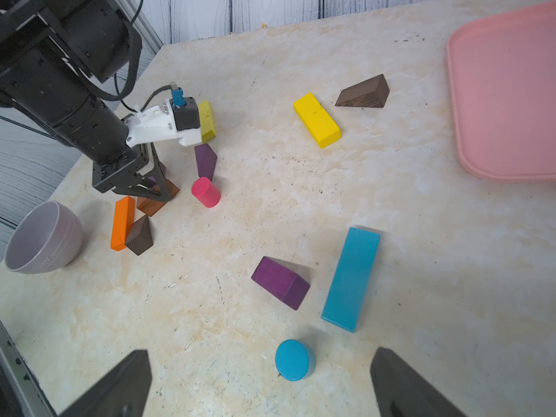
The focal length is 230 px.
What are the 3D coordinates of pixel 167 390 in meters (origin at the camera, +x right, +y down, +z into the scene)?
(-0.120, 0.183, 0.235)

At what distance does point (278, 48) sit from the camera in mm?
459

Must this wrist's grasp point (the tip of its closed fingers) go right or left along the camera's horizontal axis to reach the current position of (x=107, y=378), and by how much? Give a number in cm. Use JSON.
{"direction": "left", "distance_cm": 4.9}

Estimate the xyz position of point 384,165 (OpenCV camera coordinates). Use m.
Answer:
(0.120, -0.044, 0.277)

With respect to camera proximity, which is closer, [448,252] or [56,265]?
[448,252]

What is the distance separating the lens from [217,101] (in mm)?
448

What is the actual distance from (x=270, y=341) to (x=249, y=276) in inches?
2.68

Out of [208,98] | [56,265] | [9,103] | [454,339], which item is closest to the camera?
[454,339]

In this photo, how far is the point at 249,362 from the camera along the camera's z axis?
22.5 cm

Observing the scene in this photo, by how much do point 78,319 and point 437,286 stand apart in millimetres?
457

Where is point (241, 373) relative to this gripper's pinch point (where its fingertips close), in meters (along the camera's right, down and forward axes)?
(-0.031, 0.097, 0.130)

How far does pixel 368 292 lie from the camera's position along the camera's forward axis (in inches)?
8.74

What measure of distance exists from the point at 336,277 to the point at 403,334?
6.7 centimetres

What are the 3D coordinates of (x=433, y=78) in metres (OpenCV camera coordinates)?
(0.190, -0.149, 0.310)

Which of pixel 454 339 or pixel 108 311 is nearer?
pixel 454 339

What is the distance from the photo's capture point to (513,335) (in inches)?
7.08

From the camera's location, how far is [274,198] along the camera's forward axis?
30.4cm

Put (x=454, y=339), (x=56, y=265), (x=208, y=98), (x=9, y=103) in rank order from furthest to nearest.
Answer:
(x=208, y=98), (x=56, y=265), (x=9, y=103), (x=454, y=339)

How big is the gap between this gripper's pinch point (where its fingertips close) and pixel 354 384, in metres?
0.147

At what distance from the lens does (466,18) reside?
33.8cm

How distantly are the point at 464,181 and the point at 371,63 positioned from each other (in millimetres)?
212

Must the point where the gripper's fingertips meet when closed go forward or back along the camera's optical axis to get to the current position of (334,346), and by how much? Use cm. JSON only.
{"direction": "forward", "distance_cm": 11.8}

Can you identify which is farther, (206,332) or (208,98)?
(208,98)

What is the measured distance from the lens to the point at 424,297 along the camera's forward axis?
0.207 meters

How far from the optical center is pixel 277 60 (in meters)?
0.440

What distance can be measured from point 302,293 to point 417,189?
15.4 cm

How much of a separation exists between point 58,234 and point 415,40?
0.578 m
